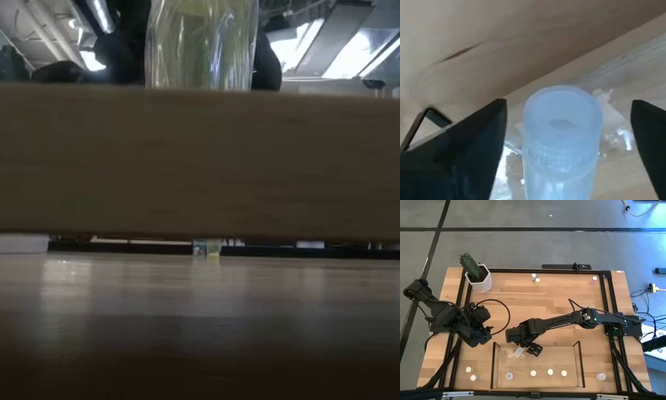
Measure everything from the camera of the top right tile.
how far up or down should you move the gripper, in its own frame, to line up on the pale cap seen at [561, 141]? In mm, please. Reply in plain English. On the wrist cam picture, the pale cap seen at [561, 141] is away from where the fingers aim, vertically, by 6 millimeters down.
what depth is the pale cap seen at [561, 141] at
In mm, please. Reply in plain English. The scene depth at the pale cap seen at [561, 141] is 98 millimeters.
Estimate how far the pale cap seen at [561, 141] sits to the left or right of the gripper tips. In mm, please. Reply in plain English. The left-right offset of the pale cap seen at [561, 141] with respect to the end effector is 5 millimeters to the left.
